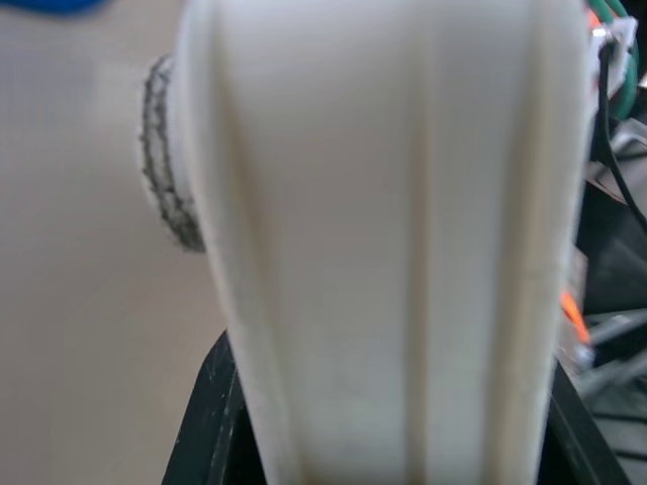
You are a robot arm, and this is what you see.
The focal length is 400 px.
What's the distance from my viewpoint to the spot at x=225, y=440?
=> Roughly 2.3 in
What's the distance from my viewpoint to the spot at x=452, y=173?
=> Roughly 2.1 in
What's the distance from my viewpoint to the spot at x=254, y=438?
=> Roughly 2.5 in
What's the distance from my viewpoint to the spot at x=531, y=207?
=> Roughly 2.2 in
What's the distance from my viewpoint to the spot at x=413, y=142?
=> Roughly 2.1 in
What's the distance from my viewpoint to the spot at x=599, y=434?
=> Roughly 2.4 in
